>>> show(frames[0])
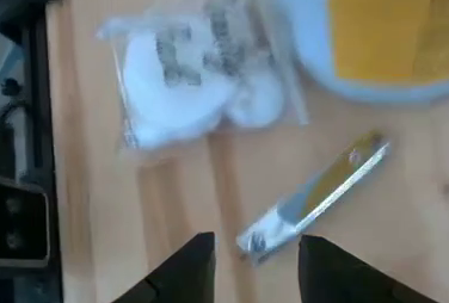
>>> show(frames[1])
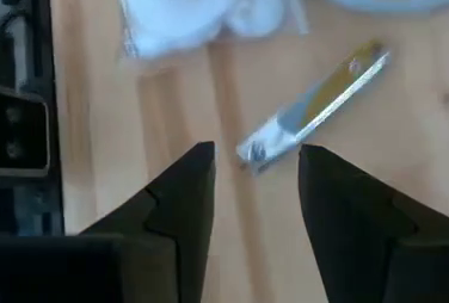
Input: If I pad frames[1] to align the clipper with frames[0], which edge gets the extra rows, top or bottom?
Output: Top
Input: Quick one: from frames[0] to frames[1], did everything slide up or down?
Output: Up
